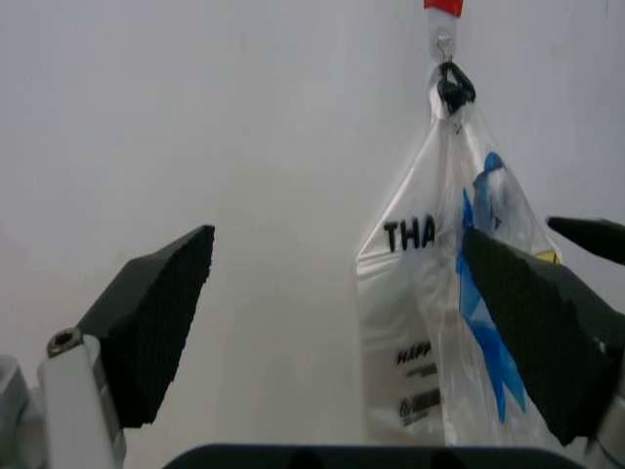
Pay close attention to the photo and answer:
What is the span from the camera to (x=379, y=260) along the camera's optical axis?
1.491 feet

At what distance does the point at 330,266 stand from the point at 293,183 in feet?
0.344

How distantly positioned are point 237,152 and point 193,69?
0.327 ft

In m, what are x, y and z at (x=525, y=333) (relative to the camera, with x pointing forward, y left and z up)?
(0.091, -0.063, -0.022)

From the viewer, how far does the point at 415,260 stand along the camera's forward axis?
17.90 inches

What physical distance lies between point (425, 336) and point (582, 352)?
427 mm

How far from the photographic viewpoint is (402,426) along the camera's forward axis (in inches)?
19.07

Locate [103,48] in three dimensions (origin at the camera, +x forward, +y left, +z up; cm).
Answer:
(40.8, 26.9, 18.1)

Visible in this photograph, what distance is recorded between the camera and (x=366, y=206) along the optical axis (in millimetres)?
462

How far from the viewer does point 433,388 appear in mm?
490

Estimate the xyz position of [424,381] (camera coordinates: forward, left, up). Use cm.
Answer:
(48.6, -17.7, -17.0)

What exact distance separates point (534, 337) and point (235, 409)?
443 mm

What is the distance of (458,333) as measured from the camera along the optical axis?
47.7cm

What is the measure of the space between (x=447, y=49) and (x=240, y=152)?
0.321 metres

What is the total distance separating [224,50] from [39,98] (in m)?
0.239

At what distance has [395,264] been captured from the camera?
17.87 inches

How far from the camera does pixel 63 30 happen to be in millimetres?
401

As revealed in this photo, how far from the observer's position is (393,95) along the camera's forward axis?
17.97 inches
